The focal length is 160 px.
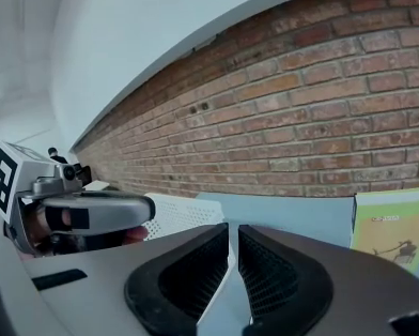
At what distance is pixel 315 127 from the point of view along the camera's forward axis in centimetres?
44.5

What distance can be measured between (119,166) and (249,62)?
5.404ft

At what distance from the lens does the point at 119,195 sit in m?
0.16

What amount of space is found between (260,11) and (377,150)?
1.860ft

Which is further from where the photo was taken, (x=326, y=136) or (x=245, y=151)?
(x=245, y=151)

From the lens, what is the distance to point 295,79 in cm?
41.0

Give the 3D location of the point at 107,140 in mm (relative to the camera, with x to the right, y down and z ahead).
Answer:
(-1070, -256, 1554)

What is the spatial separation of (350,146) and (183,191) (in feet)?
3.09

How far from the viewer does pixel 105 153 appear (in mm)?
1778

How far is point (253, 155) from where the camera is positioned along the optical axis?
64.1 centimetres

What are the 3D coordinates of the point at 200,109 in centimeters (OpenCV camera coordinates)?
(-4.4, -25.6, 68.5)

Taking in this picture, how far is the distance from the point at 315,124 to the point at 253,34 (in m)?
0.36

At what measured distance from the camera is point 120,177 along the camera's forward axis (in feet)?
5.87

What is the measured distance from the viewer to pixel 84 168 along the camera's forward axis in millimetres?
2438

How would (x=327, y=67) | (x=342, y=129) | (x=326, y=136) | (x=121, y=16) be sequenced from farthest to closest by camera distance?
(x=121, y=16), (x=326, y=136), (x=342, y=129), (x=327, y=67)

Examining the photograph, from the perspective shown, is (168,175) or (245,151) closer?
(245,151)

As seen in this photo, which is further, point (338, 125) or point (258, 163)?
point (258, 163)

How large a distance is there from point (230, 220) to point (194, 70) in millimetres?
638

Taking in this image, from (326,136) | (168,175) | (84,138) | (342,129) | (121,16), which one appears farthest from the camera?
(84,138)

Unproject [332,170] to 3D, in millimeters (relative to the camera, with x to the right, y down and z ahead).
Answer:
(429, 21, 473)

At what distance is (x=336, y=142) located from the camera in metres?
0.42

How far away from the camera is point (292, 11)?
0.998 feet

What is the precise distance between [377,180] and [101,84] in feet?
4.79
